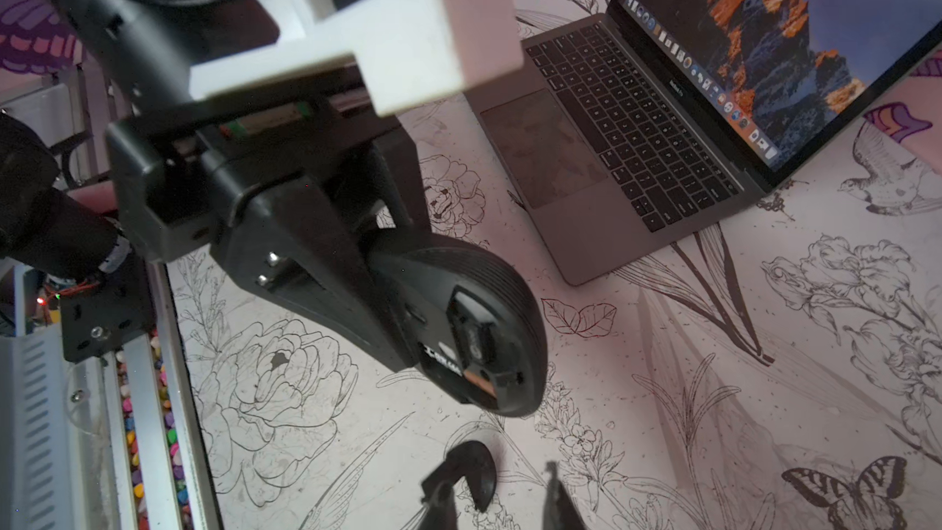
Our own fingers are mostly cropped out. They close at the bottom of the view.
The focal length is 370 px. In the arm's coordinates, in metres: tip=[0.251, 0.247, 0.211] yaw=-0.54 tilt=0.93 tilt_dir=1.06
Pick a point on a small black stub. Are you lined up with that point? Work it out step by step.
Small black stub: pixel (481, 477)
Spot straight below the gripper: (510, 496)
Gap right in the image: about -0.021 m
Gap up in the image: about 0.012 m
Image right, in the arm's axes = (cos(yaw), sin(yaw)) = (cos(-0.54), sin(-0.54)) = (0.858, -0.514)
Image up, in the arm's axes = (-sin(yaw), cos(yaw)) = (0.514, 0.858)
Move = gap right * image right + gap up * image up = -0.021 * (0.858, -0.514) + 0.012 * (0.514, 0.858) = (-0.012, 0.021) m
Goal = tip + move = (0.251, 0.247) + (-0.012, 0.021) = (0.239, 0.268) m
Length of the move = sqrt((-0.012)^2 + 0.021^2) = 0.024 m
Lined up (within 0.02 m)? 0.024 >= 0.02, so no
